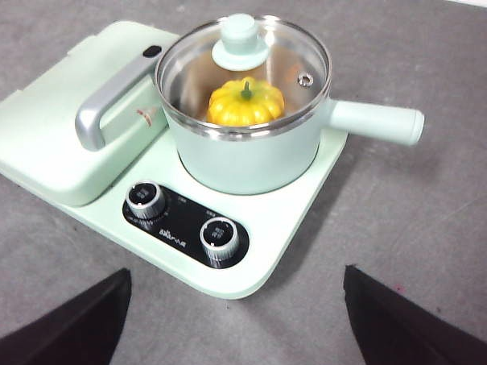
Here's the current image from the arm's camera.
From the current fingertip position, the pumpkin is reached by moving 0.4 in to the right, 1.0 in up and 10.2 in forward.
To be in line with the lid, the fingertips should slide 0.2 in to the right.
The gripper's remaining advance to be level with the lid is 8.6 in.
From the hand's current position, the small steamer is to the right.
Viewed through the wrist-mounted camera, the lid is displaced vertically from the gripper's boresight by 2.5 in up.
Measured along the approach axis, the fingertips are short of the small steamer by 7.6 in.
